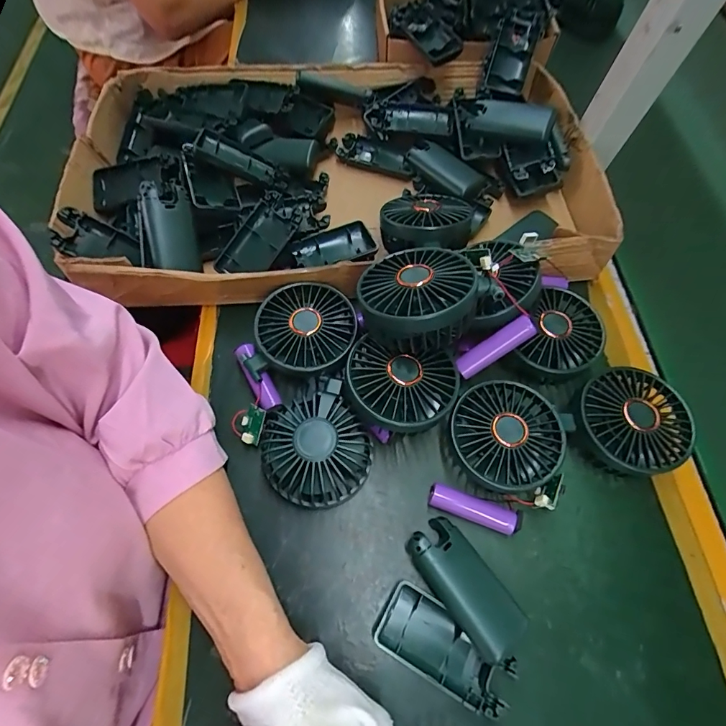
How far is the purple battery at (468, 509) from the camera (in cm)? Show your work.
Endpoints: (429, 491), (519, 525)
Real size ≈ 7.5 cm
Size in pixels = sqrt((519 - 429)^2 + (525 - 491)^2) = 96 px
Focal length ≈ 420 px
Distance = focal length * real size / size in pixels = 420 * 7.5 / 96 = 32.8 cm
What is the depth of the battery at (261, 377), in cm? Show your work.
Endpoints: (242, 344), (272, 408)
Real size ≈ 6.3 cm
Size in pixels = sqrt((272 - 242)^2 + (408 - 344)^2) = 71 px
Distance = focal length * real size / size in pixels = 420 * 6.3 / 71 = 37.3 cm
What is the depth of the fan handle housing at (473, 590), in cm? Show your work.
Endpoints: (416, 531), (510, 658)
Real size ≈ 11.5 cm
Size in pixels = sqrt((510 - 416)^2 + (658 - 531)^2) = 158 px
Distance = focal length * real size / size in pixels = 420 * 11.5 / 158 = 30.6 cm
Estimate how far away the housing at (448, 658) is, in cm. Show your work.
Endpoints: (378, 618), (509, 707)
Real size ≈ 11.1 cm
Size in pixels = sqrt((509 - 378)^2 + (707 - 618)^2) = 158 px
Distance = focal length * real size / size in pixels = 420 * 11.1 / 158 = 29.5 cm
